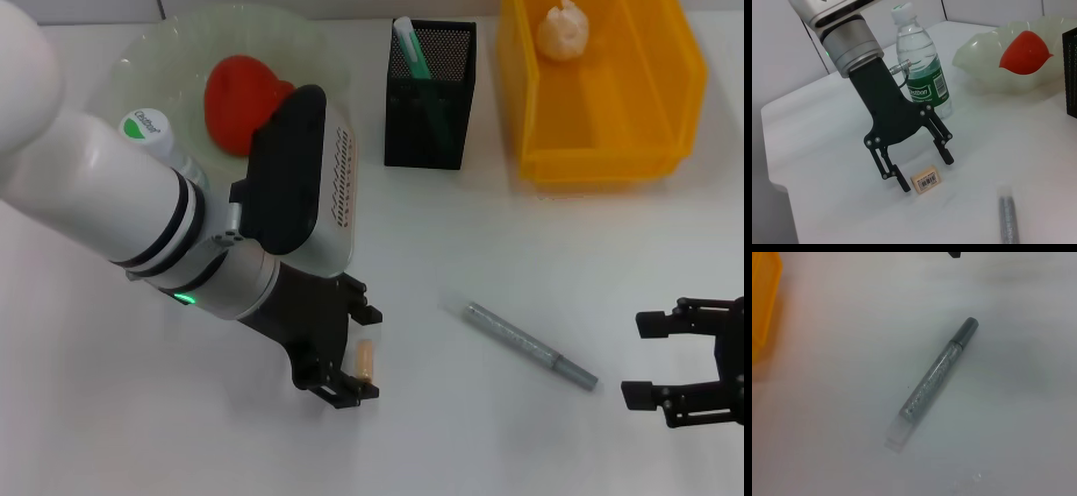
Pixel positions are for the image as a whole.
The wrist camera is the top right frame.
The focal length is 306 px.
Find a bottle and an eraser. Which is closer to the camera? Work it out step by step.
Bottle: at (920, 65), depth: about 44.3 cm
Eraser: at (924, 178), depth: about 36.1 cm
Comparison: 36.1 < 44.3
Closer: eraser
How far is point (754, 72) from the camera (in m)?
0.789
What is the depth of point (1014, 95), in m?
0.486
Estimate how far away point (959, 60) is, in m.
0.540
